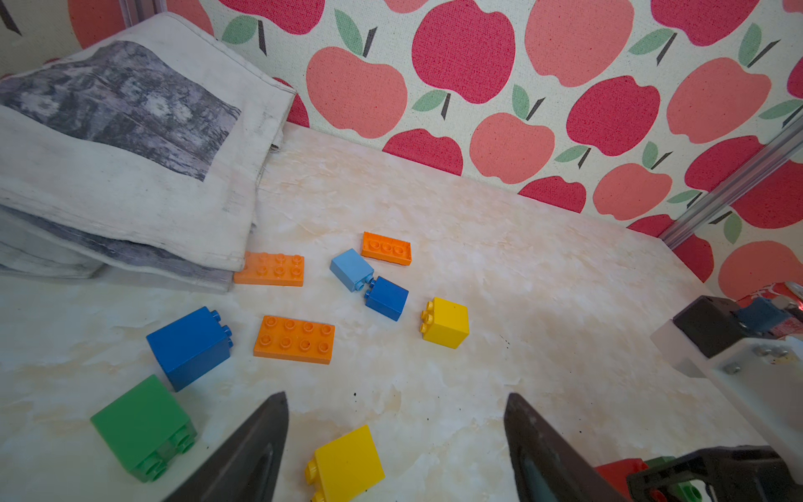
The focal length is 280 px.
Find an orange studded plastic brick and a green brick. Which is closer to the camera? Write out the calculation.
Orange studded plastic brick: at (383, 248), depth ≈ 35.5 cm
Green brick: at (143, 426), depth ≈ 16.3 cm
Compare the depths: 16.3 < 35.5
Closer to the camera: green brick
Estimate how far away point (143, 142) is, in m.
0.270
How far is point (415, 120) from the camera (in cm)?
56.1
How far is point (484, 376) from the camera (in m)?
0.294
